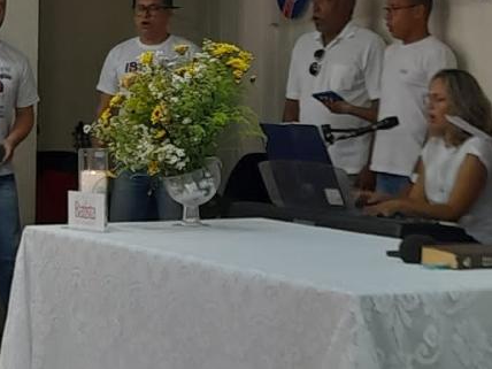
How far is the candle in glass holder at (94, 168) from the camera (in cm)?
344.1
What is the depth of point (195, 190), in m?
3.490
